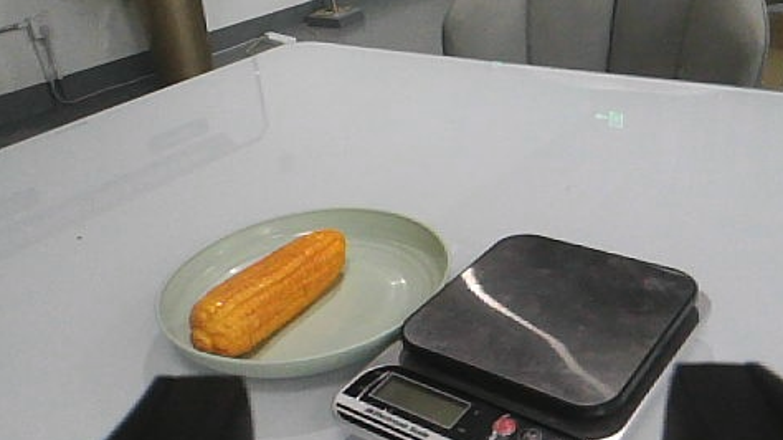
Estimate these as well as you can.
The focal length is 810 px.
Would the corn sit on the left once the photo is rotated through 180 degrees? no
Which side of the corn would you tap to send it toward the middle of the picture, right or left? left
